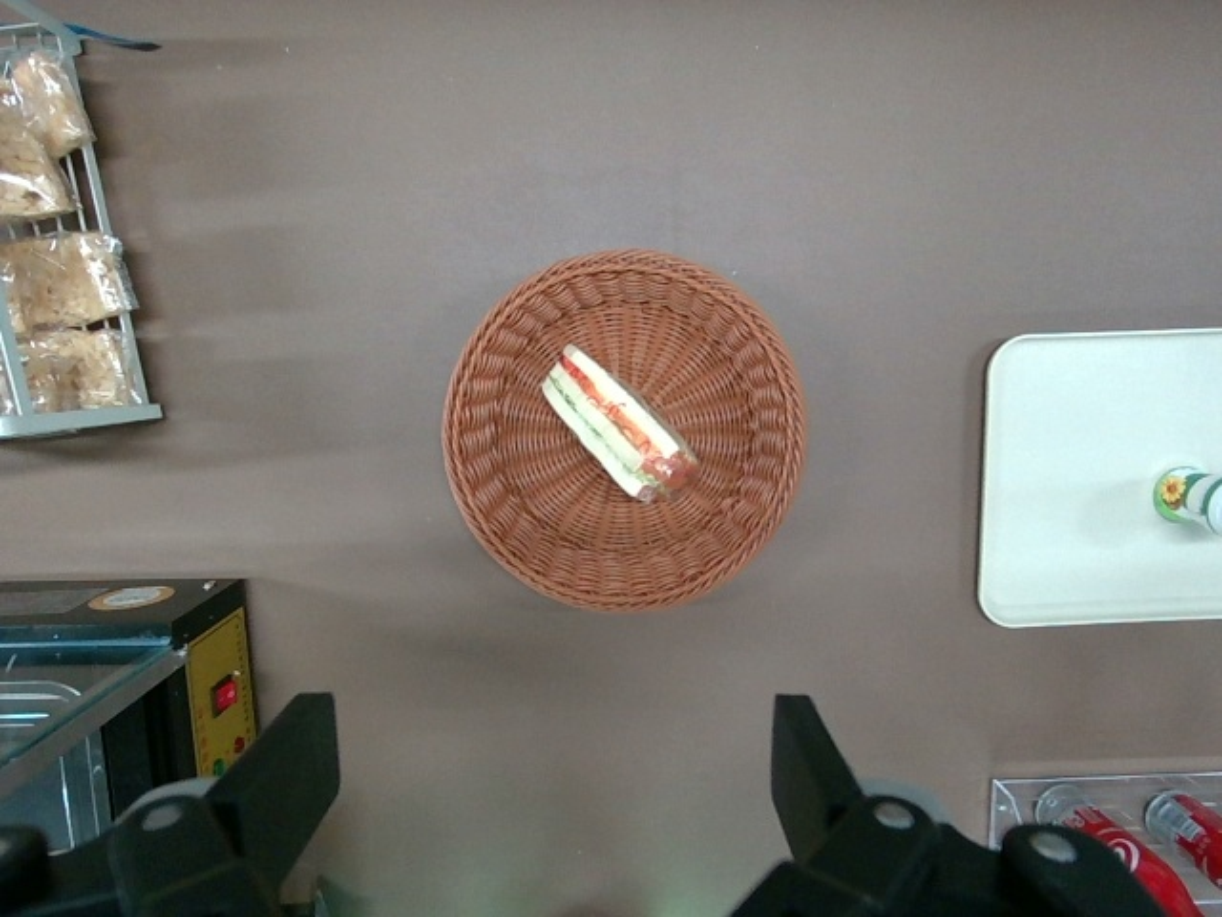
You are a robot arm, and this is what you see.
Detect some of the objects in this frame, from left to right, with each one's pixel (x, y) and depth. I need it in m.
gray wire rack: [10, 344], 0.471 m
packaged bread: [52, 109], 0.529 m
packaged bread: [58, 279], 0.547 m
packaged bread: [69, 369], 0.556 m
black yellow toaster oven: [113, 692], 0.478 m
packaged bread: [648, 459], 0.548 m
brown wicker basket: [676, 331], 0.598 m
white rectangular tray: [1081, 430], 0.627 m

